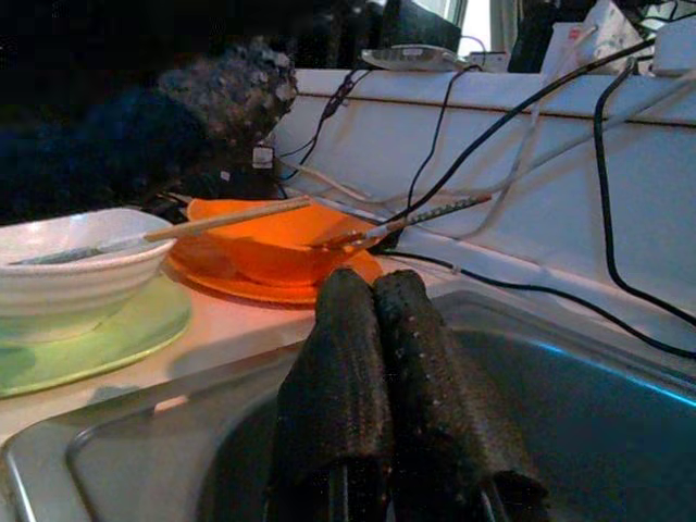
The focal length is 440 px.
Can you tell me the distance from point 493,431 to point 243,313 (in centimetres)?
31.8

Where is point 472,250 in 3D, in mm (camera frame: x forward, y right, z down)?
(517, 149, -7)

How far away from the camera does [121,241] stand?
0.306 m

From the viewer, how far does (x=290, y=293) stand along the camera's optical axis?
0.397 meters

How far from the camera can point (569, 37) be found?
0.467 metres

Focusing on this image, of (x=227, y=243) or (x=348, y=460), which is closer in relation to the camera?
(x=348, y=460)

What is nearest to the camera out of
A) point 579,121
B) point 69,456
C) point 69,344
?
point 69,456

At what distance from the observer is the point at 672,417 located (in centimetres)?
33.1

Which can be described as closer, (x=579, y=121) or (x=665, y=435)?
(x=665, y=435)

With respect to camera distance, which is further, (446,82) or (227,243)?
(446,82)

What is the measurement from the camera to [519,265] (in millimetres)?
484

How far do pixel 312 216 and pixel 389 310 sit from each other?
1.413 feet

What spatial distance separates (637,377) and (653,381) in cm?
1.0

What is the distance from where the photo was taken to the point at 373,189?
2.008ft

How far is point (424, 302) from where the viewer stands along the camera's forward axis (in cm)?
8.2

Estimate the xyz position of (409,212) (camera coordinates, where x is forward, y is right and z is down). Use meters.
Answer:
(0.519, 0.075, -0.052)

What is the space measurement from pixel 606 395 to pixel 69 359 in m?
0.393

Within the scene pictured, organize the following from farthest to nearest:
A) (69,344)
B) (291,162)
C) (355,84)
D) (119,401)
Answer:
(291,162)
(355,84)
(69,344)
(119,401)

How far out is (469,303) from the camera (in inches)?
17.42

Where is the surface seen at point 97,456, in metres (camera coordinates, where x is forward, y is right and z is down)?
(0.197, -0.113, 0.090)

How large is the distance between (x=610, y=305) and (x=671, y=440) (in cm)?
12.9

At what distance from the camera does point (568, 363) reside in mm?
373

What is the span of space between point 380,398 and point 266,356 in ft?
0.824
